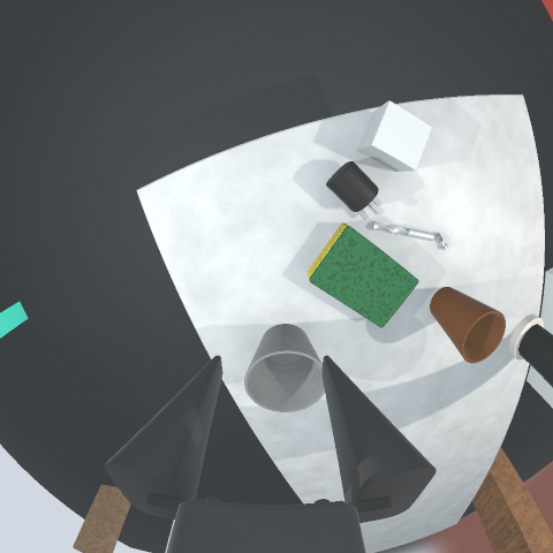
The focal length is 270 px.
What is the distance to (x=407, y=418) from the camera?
0.414 m

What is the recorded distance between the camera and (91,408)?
1.261m

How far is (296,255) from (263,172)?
10.2 centimetres

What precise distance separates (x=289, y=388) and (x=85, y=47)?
1.401 m

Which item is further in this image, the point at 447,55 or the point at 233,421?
the point at 233,421

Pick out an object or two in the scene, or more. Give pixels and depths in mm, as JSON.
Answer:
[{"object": "plug", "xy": [355, 189], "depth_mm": 250}, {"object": "cup", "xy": [285, 372], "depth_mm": 348}, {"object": "bolt", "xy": [441, 241], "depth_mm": 301}, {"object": "cube", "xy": [395, 137], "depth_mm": 222}, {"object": "sponge", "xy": [362, 275], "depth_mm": 293}]

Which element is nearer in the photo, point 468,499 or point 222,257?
point 222,257

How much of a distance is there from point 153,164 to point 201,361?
80.9 cm

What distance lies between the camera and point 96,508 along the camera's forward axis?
1.383 metres

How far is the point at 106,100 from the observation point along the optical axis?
746mm

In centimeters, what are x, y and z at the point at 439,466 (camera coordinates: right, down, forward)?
(41.5, 48.2, 48.9)

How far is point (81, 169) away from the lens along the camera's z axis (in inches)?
32.77

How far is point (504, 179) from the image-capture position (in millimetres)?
276

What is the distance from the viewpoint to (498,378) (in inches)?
15.48

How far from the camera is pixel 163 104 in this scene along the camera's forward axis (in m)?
0.767

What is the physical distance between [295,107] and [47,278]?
4.278ft

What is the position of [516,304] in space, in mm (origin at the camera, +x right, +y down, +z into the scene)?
(412, 50, 340)

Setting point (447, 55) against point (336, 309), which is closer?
point (336, 309)
